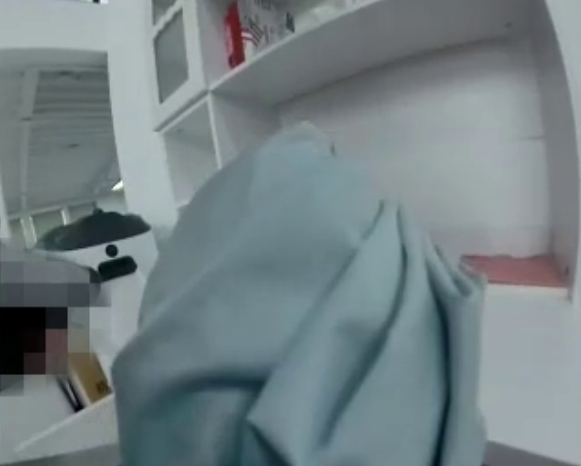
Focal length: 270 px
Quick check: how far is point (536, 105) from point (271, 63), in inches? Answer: 21.9
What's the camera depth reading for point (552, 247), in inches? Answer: 16.1
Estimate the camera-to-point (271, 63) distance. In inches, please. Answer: 22.7
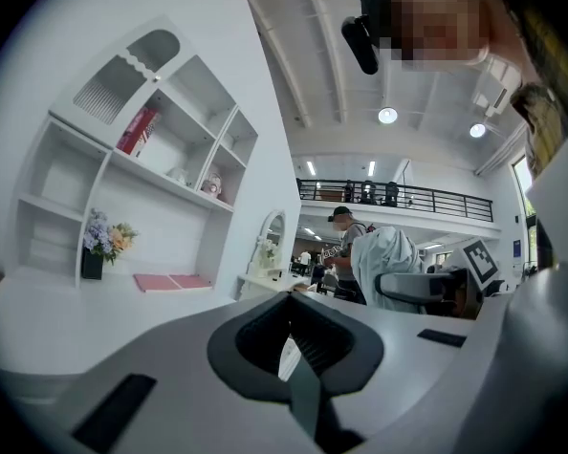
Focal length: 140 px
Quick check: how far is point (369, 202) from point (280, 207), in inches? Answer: 137.3
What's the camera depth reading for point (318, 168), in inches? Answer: 237.2
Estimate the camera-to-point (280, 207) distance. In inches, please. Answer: 78.9
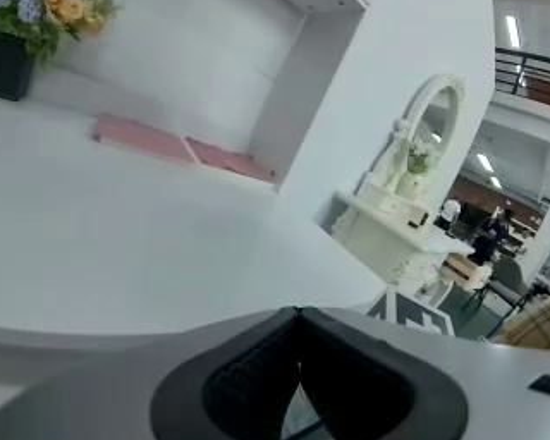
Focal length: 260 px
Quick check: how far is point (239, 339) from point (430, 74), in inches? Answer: 58.5
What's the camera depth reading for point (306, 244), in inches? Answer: 16.8
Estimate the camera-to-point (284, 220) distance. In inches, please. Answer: 19.1
